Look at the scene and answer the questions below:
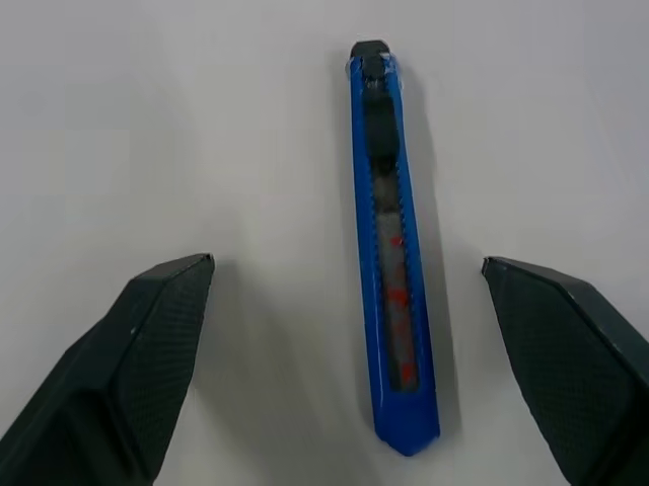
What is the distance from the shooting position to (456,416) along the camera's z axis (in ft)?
0.318

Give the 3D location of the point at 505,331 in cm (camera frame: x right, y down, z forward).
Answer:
(4.1, 1.9, 8.9)

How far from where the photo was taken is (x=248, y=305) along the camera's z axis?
0.364 feet

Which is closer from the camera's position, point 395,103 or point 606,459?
point 606,459

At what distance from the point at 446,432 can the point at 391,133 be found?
0.081 m

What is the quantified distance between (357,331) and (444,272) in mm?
30

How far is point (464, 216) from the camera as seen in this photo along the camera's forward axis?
0.119 m

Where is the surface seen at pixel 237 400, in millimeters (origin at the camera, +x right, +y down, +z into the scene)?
(-22, 40, 102)

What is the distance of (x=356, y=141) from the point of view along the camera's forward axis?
118 millimetres

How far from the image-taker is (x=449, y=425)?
0.097m

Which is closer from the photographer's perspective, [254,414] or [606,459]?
[606,459]

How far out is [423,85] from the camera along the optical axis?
0.140 meters

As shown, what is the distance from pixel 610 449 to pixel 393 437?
0.151 feet

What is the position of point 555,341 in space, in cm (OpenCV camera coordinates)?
(4.2, 1.8, 7.2)

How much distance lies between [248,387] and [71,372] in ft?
0.169

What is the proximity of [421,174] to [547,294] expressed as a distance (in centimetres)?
6.1

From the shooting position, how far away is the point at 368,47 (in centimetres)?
13.1

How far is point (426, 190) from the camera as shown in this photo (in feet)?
0.403

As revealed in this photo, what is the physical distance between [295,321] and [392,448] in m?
0.039

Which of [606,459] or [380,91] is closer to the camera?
[606,459]

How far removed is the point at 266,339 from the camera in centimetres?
10.8
